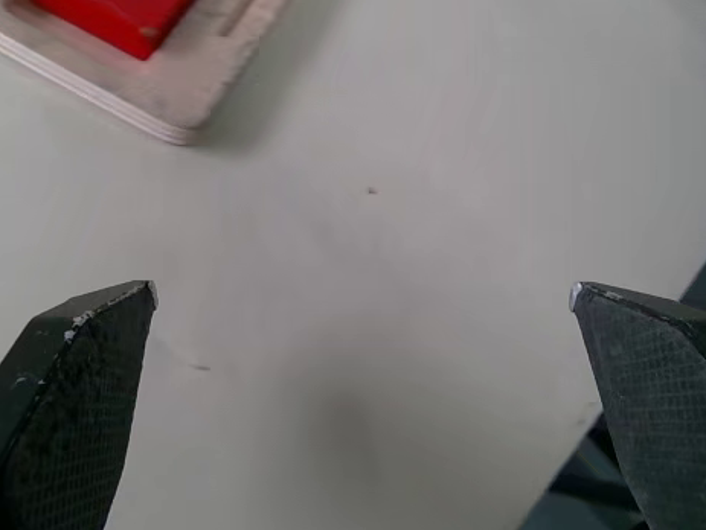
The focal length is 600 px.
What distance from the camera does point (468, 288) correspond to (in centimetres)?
15.4

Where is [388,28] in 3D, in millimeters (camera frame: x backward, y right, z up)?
(-177, 10, 70)

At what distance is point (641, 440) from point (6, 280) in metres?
0.109

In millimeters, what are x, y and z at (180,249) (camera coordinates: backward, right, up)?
(-127, -37, 3)

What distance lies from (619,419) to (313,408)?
60 mm

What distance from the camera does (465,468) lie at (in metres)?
0.134

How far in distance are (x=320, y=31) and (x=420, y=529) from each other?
0.417 feet

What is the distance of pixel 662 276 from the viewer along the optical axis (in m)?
0.185

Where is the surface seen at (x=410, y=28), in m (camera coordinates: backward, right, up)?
(-0.181, 0.017, 0.071)

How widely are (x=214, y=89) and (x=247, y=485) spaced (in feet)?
0.291

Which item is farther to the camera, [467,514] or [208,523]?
[467,514]

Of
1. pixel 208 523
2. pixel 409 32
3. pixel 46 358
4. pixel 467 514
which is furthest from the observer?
pixel 409 32

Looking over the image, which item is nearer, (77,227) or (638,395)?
(638,395)

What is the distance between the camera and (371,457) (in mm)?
126

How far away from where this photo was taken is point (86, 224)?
0.392 feet

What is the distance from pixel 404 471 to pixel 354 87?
9.8 cm

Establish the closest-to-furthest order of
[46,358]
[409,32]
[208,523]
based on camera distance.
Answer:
[46,358]
[208,523]
[409,32]

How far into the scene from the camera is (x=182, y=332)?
120 mm

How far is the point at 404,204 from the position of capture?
156 millimetres

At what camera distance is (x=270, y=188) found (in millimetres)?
141

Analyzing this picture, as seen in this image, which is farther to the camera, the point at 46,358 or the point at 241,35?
the point at 241,35

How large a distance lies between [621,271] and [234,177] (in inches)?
4.51

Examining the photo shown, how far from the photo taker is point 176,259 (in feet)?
0.412
